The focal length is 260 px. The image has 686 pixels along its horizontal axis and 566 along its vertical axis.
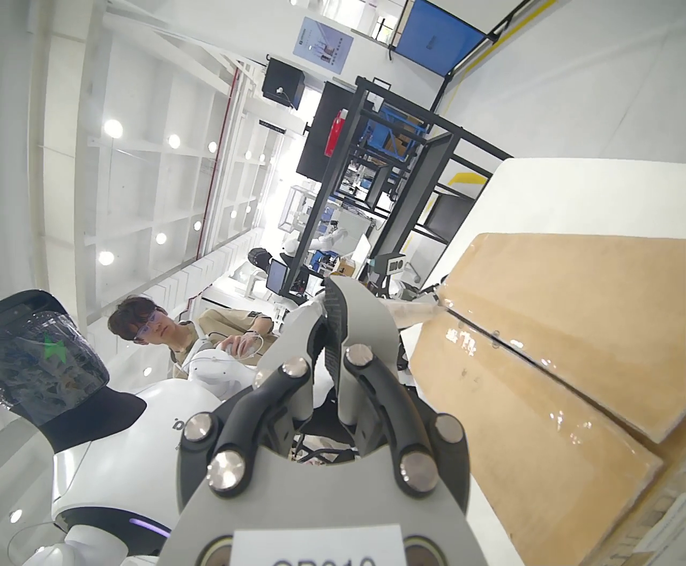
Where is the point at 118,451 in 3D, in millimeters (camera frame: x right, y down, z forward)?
(-354, 264, 398)

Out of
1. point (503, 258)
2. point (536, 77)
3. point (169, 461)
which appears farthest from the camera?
point (536, 77)

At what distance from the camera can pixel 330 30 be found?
299.4 cm

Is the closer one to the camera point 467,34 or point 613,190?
point 613,190

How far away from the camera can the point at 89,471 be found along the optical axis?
372mm

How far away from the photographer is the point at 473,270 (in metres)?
0.347

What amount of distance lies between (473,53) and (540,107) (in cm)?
221.3

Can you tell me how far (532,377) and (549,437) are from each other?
4.6 centimetres

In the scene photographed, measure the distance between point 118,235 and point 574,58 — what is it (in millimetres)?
5126

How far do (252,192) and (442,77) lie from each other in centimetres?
415.0

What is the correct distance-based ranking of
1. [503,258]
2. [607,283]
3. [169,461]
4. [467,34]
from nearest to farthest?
[607,283] < [503,258] < [169,461] < [467,34]

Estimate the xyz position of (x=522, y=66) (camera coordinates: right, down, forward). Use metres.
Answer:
(1.420, -1.704, 1.789)

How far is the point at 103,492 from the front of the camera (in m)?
0.356

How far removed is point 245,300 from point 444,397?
5.354 m

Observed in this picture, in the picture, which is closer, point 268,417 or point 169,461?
point 268,417

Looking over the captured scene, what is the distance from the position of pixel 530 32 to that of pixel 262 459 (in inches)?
125.62

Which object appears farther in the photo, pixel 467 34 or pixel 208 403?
pixel 467 34

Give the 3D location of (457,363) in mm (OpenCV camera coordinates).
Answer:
(144, 93, 309)

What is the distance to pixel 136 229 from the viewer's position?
12.595 feet

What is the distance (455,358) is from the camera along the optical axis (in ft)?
1.041

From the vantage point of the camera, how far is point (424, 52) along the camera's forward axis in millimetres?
2970

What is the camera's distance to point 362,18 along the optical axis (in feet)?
11.769

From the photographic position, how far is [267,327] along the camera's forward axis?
1.089 m
